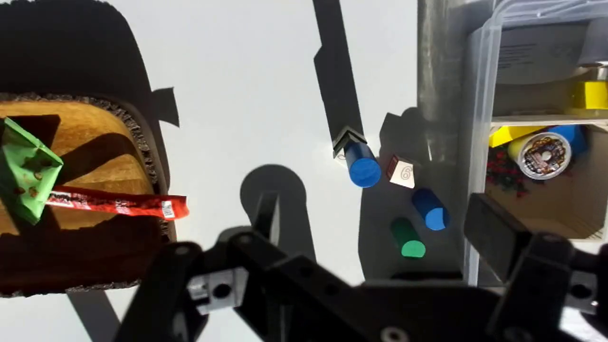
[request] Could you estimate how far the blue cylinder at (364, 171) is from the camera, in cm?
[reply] 32.2 centimetres
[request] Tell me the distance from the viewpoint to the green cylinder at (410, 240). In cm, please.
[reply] 41.3 centimetres
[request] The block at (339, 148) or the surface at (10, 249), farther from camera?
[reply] the surface at (10, 249)
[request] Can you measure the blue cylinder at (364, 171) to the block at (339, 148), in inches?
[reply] 2.9 inches
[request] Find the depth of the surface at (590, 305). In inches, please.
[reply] 4.5 inches
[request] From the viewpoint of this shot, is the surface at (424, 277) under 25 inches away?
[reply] yes
